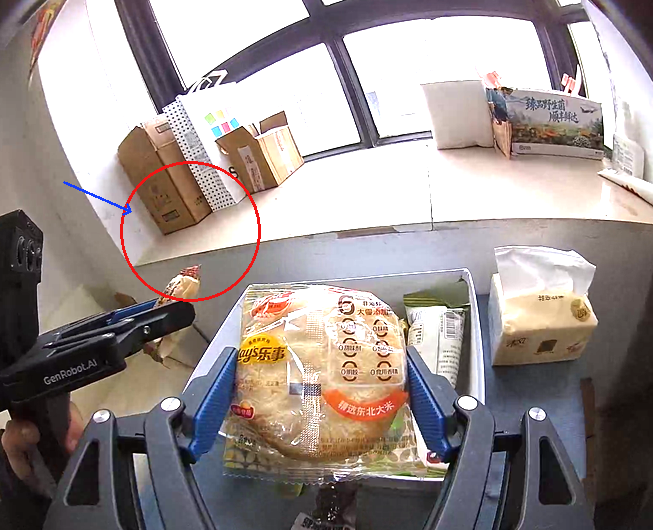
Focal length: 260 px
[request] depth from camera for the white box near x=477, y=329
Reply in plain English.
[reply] 7.6 inches.
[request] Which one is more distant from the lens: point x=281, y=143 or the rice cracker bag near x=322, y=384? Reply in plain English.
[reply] That's point x=281, y=143.
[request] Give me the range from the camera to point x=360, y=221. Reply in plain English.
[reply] Around 15.3 inches.
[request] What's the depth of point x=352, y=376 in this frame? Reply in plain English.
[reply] The depth is 3.7 inches.
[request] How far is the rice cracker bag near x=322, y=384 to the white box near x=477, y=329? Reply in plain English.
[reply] It's about 6.5 inches.
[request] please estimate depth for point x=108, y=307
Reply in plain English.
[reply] Point x=108, y=307 sits about 38.1 inches away.
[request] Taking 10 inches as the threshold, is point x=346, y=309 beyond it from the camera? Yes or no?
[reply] No.
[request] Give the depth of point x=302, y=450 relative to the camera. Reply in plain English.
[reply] 3.2 inches or so.
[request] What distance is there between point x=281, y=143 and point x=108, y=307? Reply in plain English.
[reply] Close to 44.9 inches.
